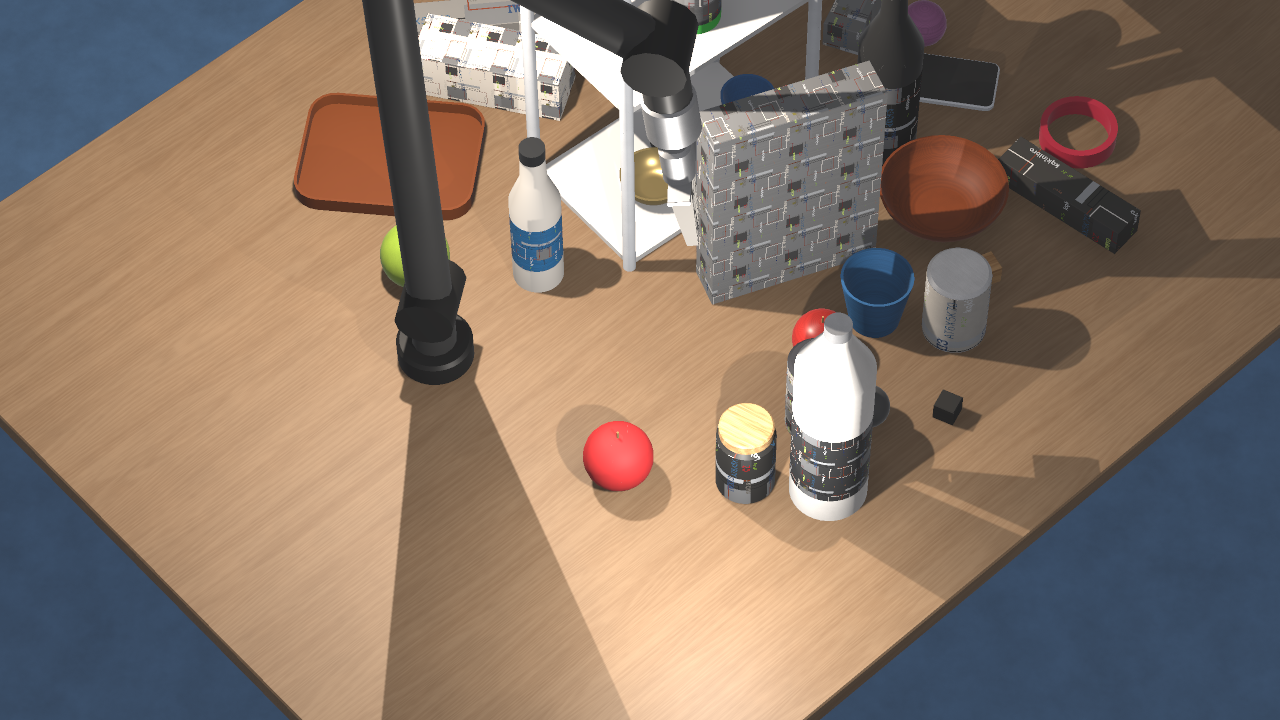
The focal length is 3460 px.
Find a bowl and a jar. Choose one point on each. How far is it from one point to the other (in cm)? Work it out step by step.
Bowl: at (943, 188), depth ≈ 411.0 cm
Jar: at (745, 453), depth ≈ 377.3 cm
Gap in the image plane ≈ 39.3 cm
Depth gap = 411.0 − 377.3 = 33.7 cm
Distance = √(gap in the image plane² + depth gap²) = √(39.3² + 33.7²) = 51.8 cm
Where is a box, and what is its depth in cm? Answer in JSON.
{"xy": [490, 66], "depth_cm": 414.2}
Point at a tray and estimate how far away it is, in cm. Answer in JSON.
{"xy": [358, 162], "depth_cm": 414.2}
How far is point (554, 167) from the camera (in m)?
4.13
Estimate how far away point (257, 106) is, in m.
4.20
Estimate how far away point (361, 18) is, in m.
4.28
